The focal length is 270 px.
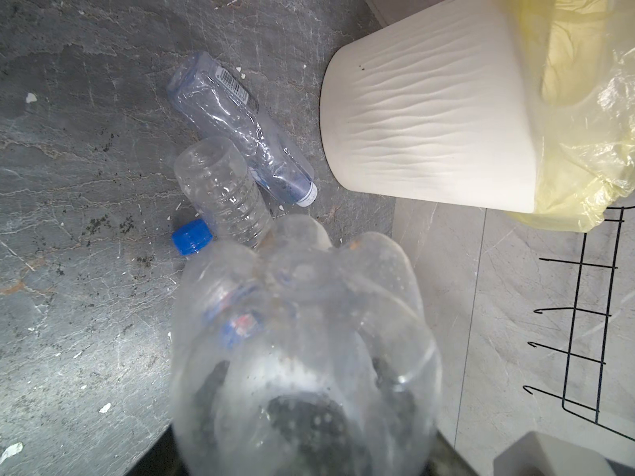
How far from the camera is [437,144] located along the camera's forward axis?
0.294 m

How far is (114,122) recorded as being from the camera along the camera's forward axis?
18.9 centimetres

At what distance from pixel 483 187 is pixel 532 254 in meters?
0.357

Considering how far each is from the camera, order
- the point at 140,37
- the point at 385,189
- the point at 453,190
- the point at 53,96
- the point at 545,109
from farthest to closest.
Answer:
the point at 385,189
the point at 453,190
the point at 545,109
the point at 140,37
the point at 53,96

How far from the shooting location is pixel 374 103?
320 mm

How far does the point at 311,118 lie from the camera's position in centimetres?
36.6

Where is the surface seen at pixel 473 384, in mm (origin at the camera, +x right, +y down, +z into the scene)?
(339, 298, 616)

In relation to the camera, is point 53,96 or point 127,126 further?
point 127,126

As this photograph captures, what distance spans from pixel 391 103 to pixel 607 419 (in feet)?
2.034

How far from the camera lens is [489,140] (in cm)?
26.3

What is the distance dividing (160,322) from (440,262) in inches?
23.63

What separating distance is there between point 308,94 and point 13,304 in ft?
1.135

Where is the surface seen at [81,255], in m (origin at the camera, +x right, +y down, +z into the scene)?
(-0.172, 0.012, 0.186)

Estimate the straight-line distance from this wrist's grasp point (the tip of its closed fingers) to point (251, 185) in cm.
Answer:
16.7

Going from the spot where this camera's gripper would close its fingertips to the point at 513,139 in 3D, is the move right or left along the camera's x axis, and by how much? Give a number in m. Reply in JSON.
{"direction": "right", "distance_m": 0.185}

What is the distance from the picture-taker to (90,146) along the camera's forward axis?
179 mm

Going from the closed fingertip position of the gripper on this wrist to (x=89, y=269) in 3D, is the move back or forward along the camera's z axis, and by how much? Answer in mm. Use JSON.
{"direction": "forward", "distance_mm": 94}

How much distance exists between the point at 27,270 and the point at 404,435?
232 millimetres

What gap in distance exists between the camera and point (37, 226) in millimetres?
164

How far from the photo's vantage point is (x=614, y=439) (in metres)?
0.490

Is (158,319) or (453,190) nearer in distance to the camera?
(158,319)

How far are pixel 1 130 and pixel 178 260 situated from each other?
0.139m

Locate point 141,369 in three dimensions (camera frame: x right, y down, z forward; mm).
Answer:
(-156, 108, 231)

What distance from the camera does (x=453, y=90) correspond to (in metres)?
0.266

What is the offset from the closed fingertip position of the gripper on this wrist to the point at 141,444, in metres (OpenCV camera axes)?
(-0.154, 0.128, 0.146)

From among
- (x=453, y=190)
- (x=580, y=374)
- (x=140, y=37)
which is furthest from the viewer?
(x=580, y=374)
